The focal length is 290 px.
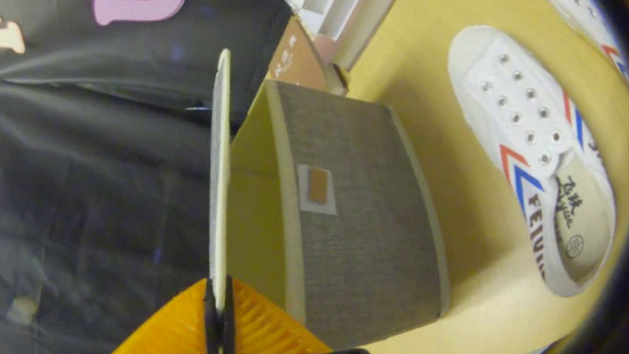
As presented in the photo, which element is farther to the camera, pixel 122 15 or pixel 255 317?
pixel 122 15

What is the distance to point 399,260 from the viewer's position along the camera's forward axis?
0.228 meters

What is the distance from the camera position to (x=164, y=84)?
93.3cm

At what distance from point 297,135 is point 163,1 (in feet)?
2.602

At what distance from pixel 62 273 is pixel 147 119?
70.1cm

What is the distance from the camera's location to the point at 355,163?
0.841 ft

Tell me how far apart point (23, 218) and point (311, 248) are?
0.973 metres

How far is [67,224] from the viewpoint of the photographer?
0.652 metres

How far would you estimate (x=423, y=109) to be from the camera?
0.313m

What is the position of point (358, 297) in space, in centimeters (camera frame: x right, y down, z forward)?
(3.7, 9.6, 19.1)

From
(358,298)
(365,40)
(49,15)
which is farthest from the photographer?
(49,15)

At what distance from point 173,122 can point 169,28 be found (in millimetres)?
407

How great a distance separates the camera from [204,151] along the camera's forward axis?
1.008 m

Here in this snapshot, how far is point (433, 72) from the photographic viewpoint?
298mm

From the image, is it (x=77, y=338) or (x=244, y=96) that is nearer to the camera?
(x=77, y=338)

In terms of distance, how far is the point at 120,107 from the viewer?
0.880 meters

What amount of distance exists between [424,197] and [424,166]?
4.1cm

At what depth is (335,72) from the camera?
0.437 m

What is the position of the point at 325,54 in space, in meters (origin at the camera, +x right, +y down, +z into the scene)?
(0.030, -0.222, 0.436)

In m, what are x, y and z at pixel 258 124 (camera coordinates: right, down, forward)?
(-0.067, -0.074, 0.351)

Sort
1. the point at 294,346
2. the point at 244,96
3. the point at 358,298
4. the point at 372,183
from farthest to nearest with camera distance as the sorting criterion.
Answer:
the point at 244,96
the point at 372,183
the point at 358,298
the point at 294,346

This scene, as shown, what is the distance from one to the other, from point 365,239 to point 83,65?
114.3 centimetres

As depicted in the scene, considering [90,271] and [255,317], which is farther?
[90,271]
